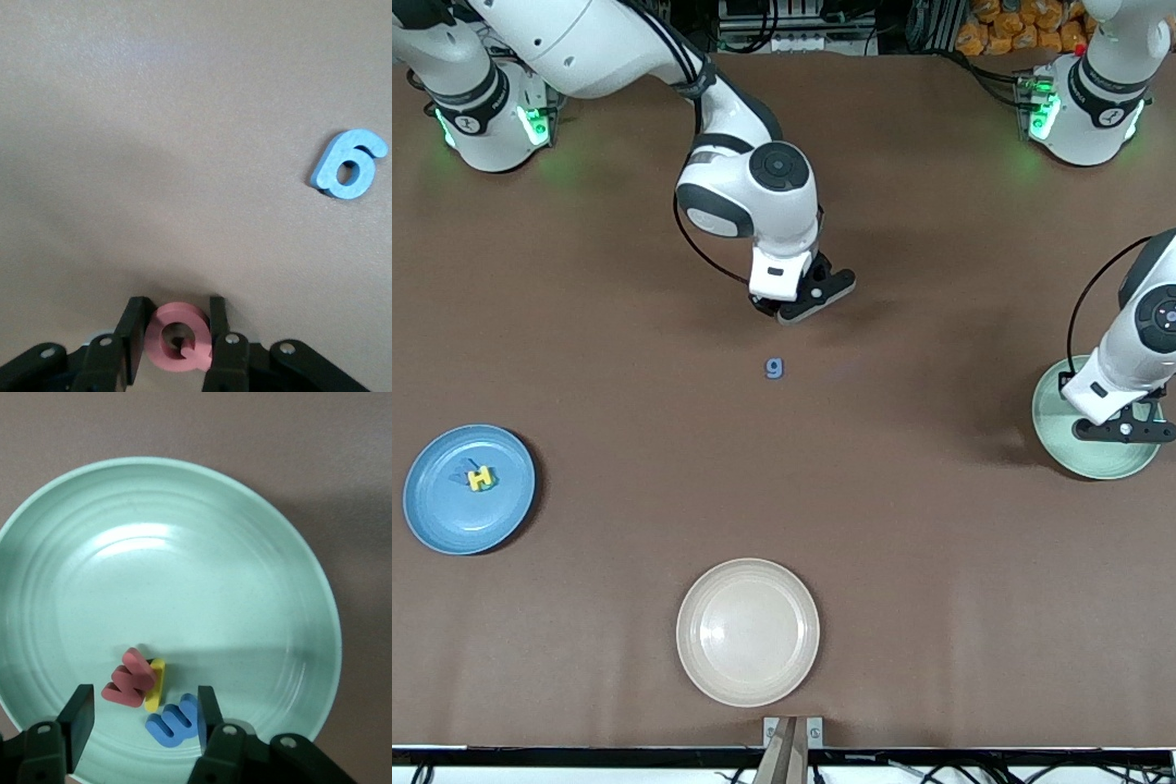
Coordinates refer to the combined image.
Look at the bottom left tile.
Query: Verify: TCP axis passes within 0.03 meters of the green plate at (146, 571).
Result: No
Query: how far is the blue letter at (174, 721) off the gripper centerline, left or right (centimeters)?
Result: Right 1.6 centimeters
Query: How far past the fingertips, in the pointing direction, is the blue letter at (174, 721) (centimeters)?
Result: 2.9 centimeters
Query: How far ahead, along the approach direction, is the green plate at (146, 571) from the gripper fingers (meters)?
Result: 0.025 meters
